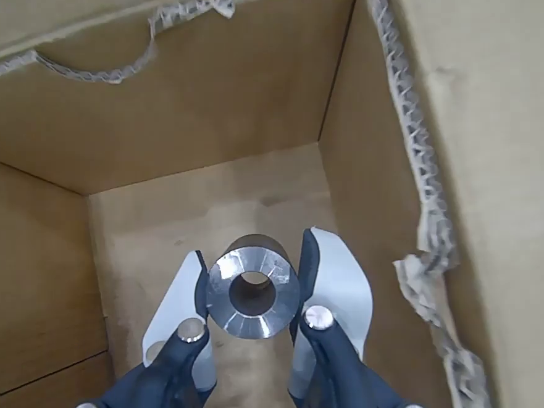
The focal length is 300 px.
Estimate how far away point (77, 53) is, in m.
0.14
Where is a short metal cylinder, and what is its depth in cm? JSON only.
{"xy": [255, 263], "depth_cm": 11.0}
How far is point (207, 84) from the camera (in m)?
0.17
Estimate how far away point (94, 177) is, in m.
0.25
